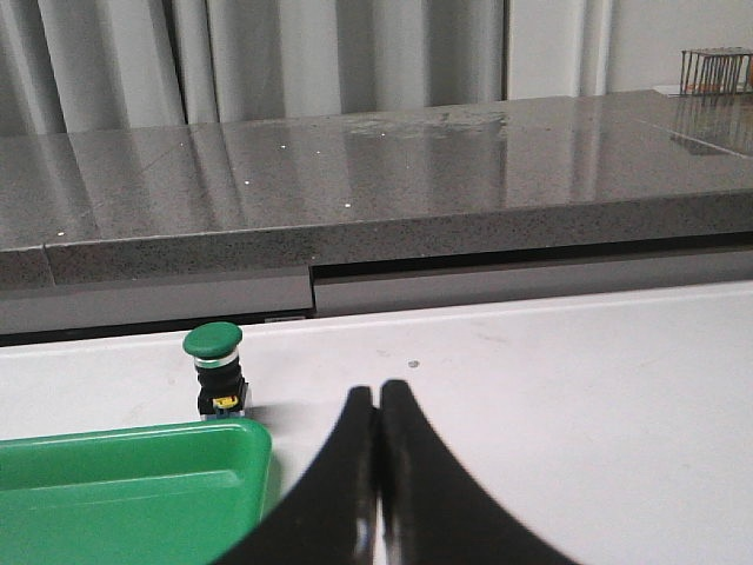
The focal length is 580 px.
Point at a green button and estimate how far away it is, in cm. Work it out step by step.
Pixel: (213, 340)
Edge pixels: (184, 340), (240, 340)
Apparent size = 240 − 184 = 56 px
True size ≈ 3.7 cm
Depth = focal length × true size ÷ apparent size = 580 × 3.7 ÷ 56 = 38.3 cm
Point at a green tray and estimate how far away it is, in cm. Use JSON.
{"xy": [160, 493], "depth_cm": 36.7}
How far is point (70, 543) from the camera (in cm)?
33.5
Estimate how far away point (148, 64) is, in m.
1.058
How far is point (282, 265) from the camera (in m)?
0.528
